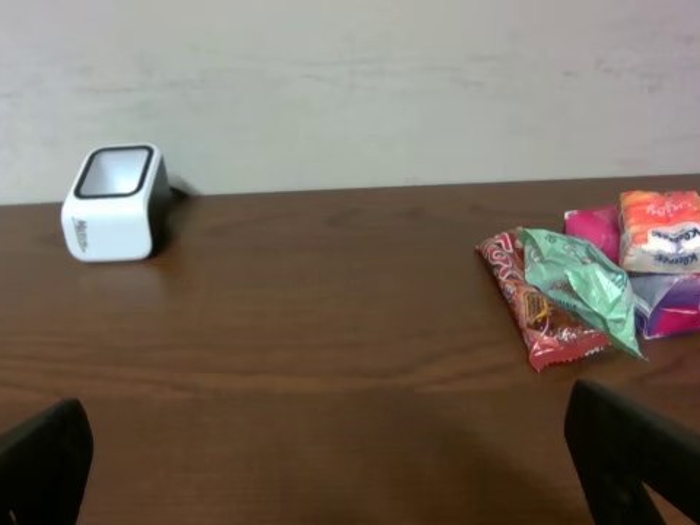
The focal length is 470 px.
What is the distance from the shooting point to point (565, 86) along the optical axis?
1.861ft

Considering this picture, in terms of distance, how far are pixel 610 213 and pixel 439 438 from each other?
25.2 cm

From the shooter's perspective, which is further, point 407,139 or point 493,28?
point 407,139

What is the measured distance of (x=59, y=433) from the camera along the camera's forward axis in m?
0.08

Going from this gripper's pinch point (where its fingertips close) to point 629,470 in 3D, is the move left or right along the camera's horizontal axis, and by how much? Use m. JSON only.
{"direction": "right", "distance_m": 0.053}

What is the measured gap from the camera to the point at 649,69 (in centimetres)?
56.2

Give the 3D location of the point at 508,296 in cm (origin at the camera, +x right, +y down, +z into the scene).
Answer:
(12.6, 2.8, 39.0)

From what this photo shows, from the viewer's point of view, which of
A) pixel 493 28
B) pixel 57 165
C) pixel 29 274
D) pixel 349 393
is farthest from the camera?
pixel 57 165

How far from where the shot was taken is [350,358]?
349mm

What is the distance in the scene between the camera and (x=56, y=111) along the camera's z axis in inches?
21.61

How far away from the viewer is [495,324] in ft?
1.25

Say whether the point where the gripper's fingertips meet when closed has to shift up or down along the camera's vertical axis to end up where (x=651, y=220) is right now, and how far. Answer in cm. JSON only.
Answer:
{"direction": "up", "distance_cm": 6.4}

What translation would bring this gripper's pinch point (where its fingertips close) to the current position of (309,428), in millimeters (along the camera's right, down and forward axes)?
(-19, 70, 202)

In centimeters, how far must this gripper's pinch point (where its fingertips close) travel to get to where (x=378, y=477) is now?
19.4

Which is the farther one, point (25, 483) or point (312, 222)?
point (312, 222)

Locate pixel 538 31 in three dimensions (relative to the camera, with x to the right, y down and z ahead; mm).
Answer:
(208, -256, 534)

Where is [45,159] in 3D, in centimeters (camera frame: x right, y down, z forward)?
(-39.1, -13.2, 57.8)

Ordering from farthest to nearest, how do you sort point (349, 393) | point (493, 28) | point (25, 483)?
point (493, 28) → point (349, 393) → point (25, 483)

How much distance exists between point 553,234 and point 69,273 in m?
0.45

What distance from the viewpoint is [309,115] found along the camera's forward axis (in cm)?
56.8

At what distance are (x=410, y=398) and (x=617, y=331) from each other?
0.495ft

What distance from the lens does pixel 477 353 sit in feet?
1.15

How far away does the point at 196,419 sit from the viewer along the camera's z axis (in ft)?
0.99

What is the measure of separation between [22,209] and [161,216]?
0.784 ft

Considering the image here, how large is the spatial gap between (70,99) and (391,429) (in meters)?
0.53

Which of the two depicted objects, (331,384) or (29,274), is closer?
(331,384)

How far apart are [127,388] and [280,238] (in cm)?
23.3
